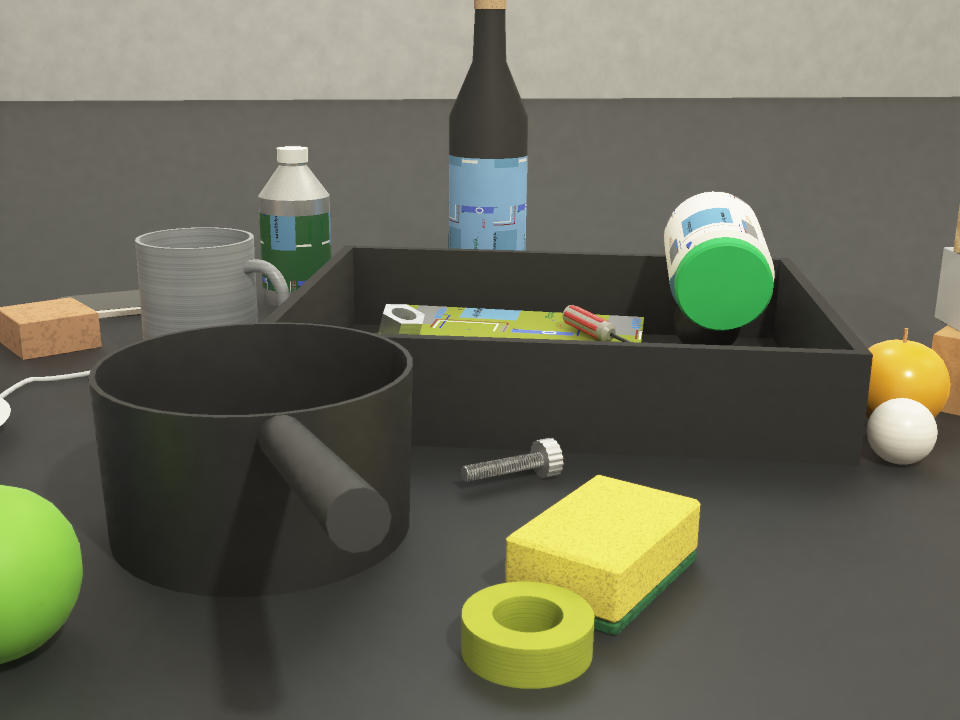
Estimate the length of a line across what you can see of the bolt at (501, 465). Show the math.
Real span ≈ 6.5 cm
Opposite edges: (461, 473), (561, 455)
Apparent span = √((561 − 461)² + (473 − 455)²) = 102 px
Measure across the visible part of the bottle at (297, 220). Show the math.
Real span ≈ 6.8 cm
Opposite edges: (259, 222), (329, 219)
Apparent span = √((329 − 259)² + (222 − 219)²) = 70 px
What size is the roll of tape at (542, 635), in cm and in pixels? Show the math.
Real span ≈ 5.7 cm
Opposite edges: (462, 635), (593, 635)
Apparent span = 593 − 462 = 131 px
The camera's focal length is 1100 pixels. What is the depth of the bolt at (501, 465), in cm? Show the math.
Distance = focal length × real span ÷ apparent span = 1100 × 6.5 ÷ 102 = 70.1 cm
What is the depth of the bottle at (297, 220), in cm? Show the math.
Distance = focal length × real span ÷ apparent span = 1100 × 6.8 ÷ 70 = 106.9 cm
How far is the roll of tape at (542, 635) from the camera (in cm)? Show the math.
Distance = focal length × real span ÷ apparent span = 1100 × 5.7 ÷ 131 = 47.9 cm
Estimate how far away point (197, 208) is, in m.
1.660
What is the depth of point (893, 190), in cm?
192.2
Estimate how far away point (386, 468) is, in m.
0.569
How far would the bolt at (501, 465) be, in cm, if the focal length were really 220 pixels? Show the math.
Distance = focal length × real span ÷ apparent span = 220 × 6.5 ÷ 102 = 14.0 cm
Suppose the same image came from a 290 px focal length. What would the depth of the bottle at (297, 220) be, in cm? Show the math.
Distance = focal length × real span ÷ apparent span = 290 × 6.8 ÷ 70 = 28.2 cm
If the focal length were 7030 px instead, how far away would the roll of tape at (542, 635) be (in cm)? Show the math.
Distance = focal length × real span ÷ apparent span = 7030 × 5.7 ÷ 131 = 305.9 cm
